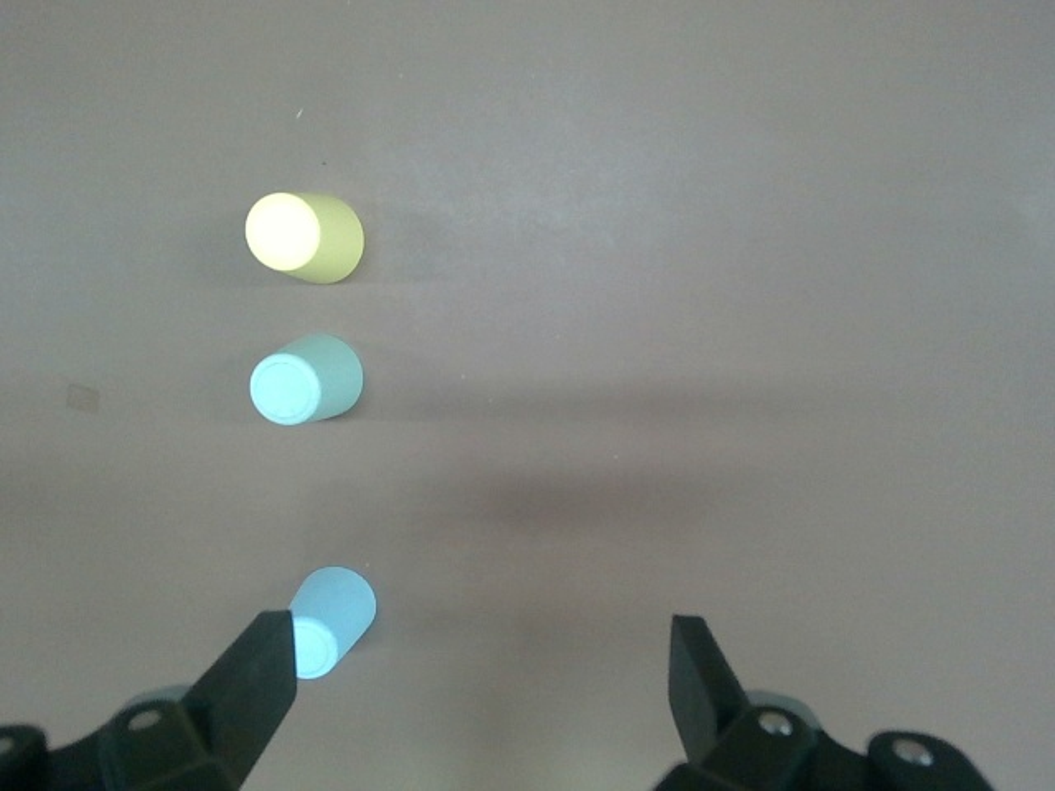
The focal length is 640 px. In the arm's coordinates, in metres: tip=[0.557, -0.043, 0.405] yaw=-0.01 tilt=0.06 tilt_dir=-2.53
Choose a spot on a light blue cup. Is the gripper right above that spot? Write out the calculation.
Light blue cup: at (335, 618)
Where the gripper would land: (535, 397)
Gap right in the picture ≈ -0.171 m
Gap up in the picture ≈ -0.181 m
Picture right, in the arm's axes = (cos(yaw), sin(yaw)) = (cos(-0.01), sin(-0.01)) = (1.000, -0.010)
Picture up, in the arm's axes = (-sin(yaw), cos(yaw)) = (0.010, 1.000)
Move = gap right × picture right + gap up × picture up = -0.171 × (1.000, -0.010) + (-0.181) × (0.010, 1.000) = (-0.173, -0.179) m
Target = tip + move = (0.557, -0.043) + (-0.173, -0.179) = (0.384, -0.222) m
Length of the move = √((-0.173)² + (-0.179)²) = 0.249 m
Lined up (within 0.02 m)? 0.249 ≥ 0.02, so no
